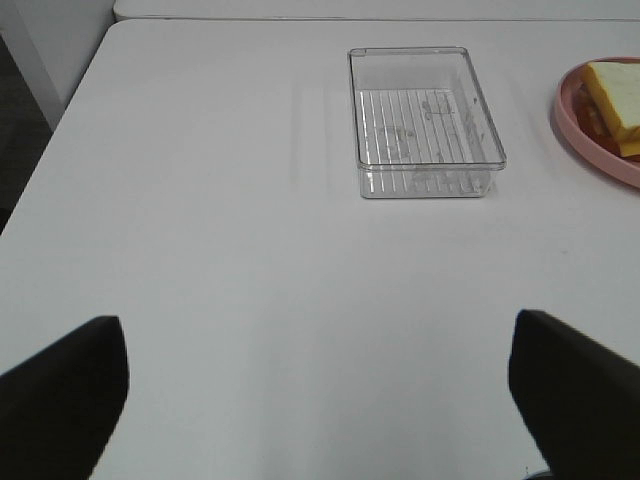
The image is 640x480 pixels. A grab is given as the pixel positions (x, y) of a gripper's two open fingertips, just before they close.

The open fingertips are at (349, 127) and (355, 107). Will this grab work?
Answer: No

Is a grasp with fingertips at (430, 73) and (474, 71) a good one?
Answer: No

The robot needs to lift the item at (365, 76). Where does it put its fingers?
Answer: [[445, 110], [491, 106]]

